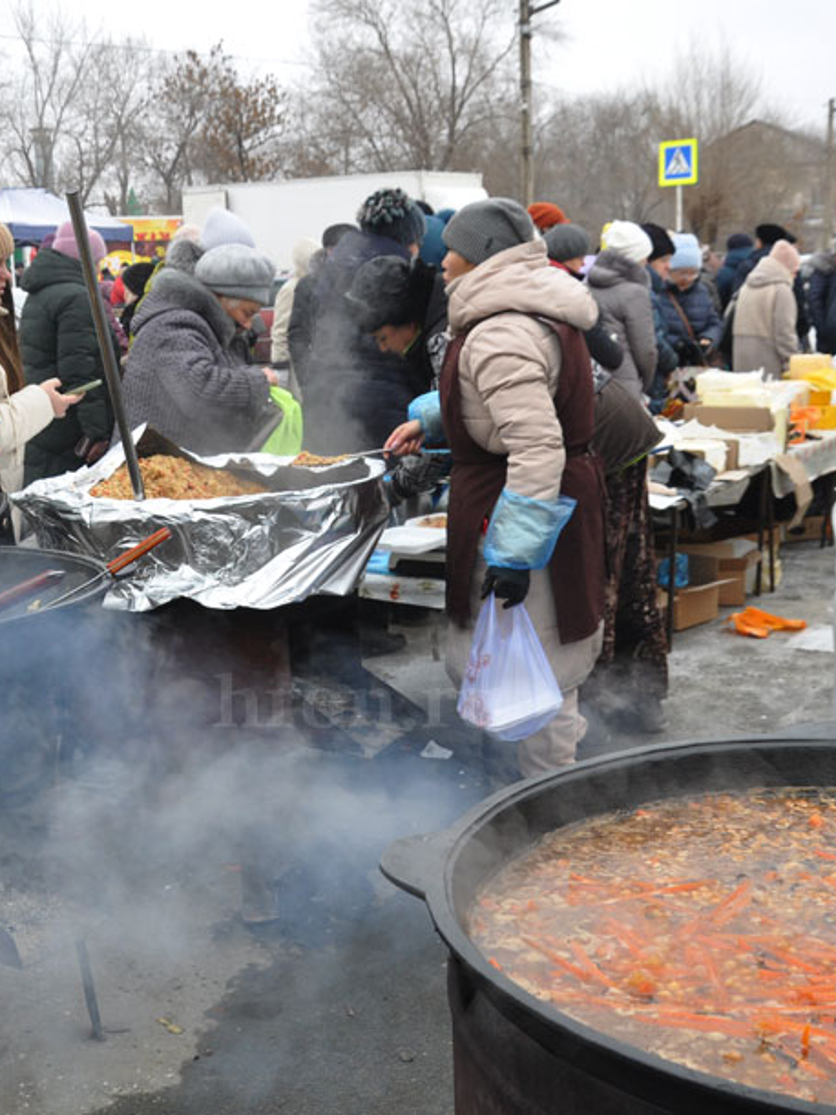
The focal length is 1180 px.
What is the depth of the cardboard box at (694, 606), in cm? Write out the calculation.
Edge pixels: (661, 600), (721, 585)
Actual span: about 34.1 cm
Span in the image = sqrt((721 - 661)^2 + (600 - 585)^2) = 62 px
Distance from the camera = focal length * actual span / span in the image = 1180 * 34.1 / 62 = 649.0 cm
